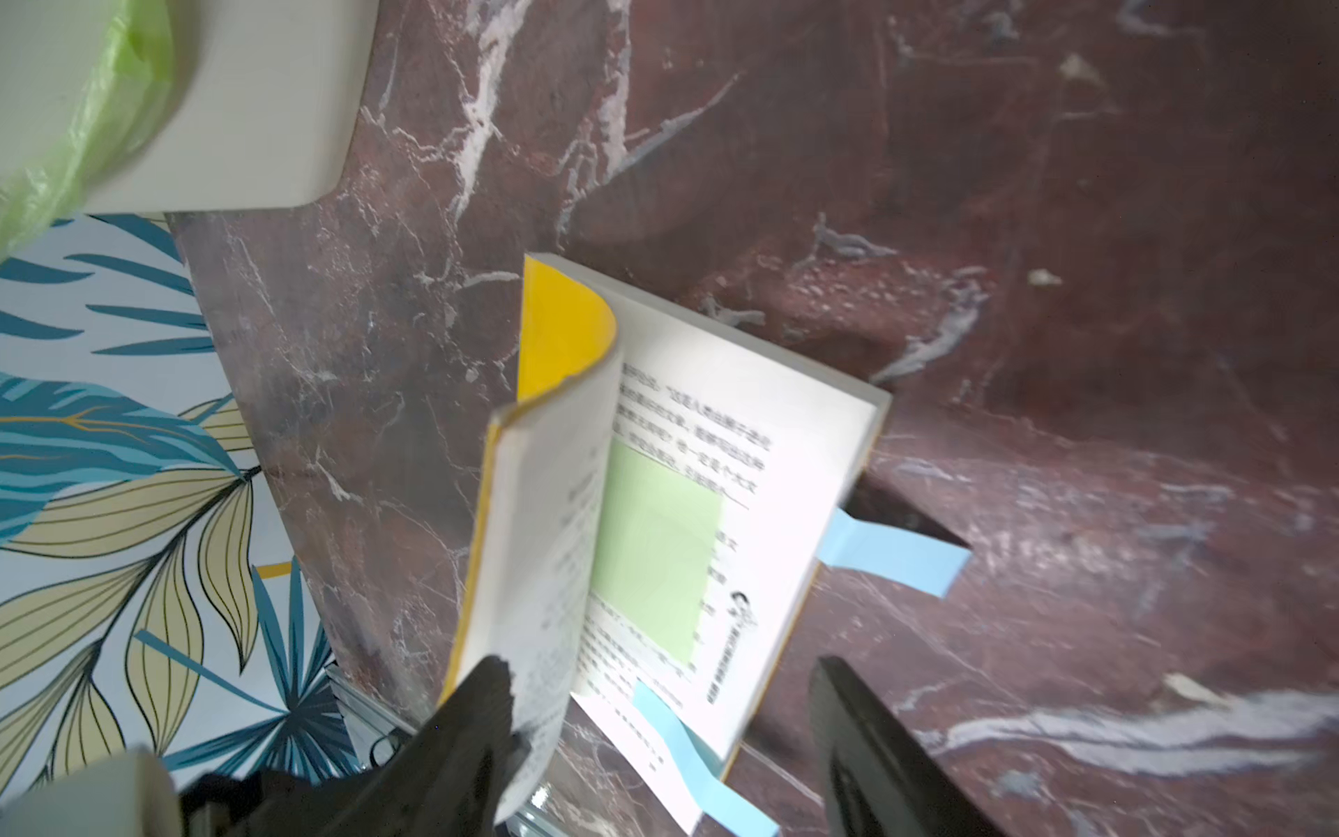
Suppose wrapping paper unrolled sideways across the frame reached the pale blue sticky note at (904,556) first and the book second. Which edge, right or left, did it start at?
right
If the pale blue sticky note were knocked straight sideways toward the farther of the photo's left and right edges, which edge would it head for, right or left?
left
